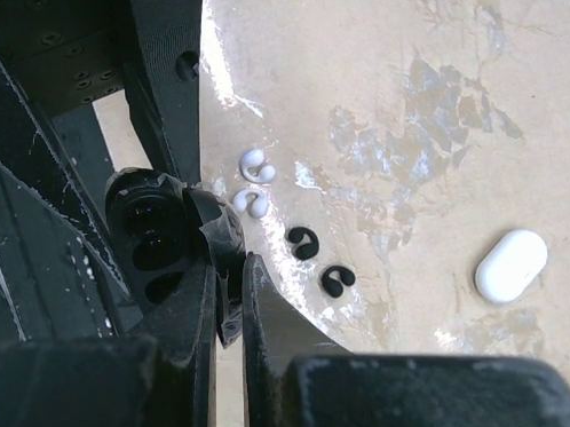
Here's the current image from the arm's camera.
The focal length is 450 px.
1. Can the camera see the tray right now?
no
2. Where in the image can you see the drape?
I can't find the drape in this picture.
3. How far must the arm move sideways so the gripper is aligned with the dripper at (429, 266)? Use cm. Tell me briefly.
I can't tell, because I don't see any dripper.
4. white charging case visible?
yes
